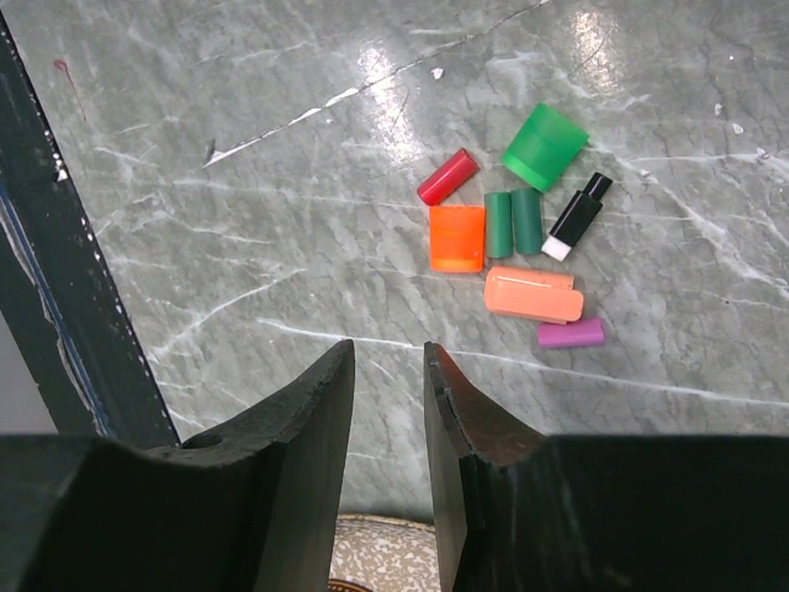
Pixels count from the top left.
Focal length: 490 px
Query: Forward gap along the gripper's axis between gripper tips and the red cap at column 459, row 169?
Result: 110 millimeters
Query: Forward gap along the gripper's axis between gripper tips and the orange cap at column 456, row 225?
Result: 93 millimeters
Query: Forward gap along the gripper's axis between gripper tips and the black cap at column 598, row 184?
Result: 89 millimeters
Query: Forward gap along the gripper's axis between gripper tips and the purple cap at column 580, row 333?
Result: 49 millimeters
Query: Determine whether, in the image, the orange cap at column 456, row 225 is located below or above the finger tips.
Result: above
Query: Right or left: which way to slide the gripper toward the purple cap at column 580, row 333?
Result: right
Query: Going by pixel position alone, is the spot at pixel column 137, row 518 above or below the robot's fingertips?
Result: below
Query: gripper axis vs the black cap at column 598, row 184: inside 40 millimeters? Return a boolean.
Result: false
